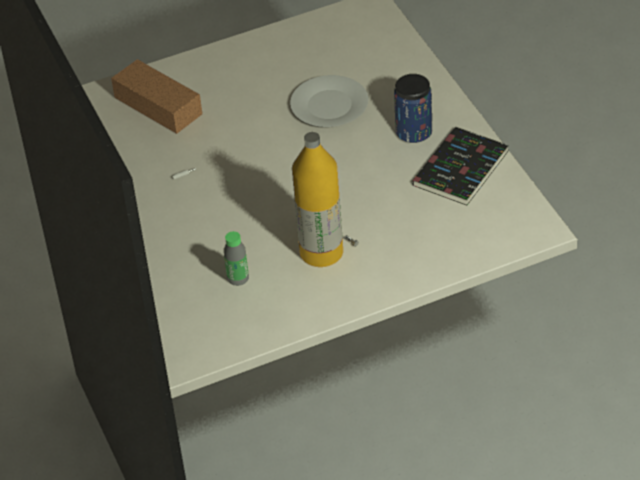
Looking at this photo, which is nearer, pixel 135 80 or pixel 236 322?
pixel 236 322

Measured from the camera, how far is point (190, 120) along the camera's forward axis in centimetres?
415.0

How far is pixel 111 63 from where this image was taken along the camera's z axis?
5744mm

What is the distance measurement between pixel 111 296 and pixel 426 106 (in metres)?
0.771

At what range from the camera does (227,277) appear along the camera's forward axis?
3811 mm

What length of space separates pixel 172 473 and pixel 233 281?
1.318 ft

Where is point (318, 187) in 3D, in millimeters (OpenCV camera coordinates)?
(-3, -100, 3675)

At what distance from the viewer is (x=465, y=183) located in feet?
12.965

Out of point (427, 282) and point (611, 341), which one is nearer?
point (427, 282)

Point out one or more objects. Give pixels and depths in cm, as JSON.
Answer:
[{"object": "bottle", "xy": [235, 259], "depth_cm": 375.6}]

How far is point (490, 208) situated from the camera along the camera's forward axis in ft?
12.857

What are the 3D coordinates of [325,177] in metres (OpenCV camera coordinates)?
(0.010, -0.119, 3.667)

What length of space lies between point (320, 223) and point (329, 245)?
0.222 ft

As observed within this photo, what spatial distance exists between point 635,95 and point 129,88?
1.881 meters

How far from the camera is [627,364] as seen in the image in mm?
4803

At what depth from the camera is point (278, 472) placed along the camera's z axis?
182.31 inches

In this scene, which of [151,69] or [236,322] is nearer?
[236,322]

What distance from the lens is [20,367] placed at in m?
4.917
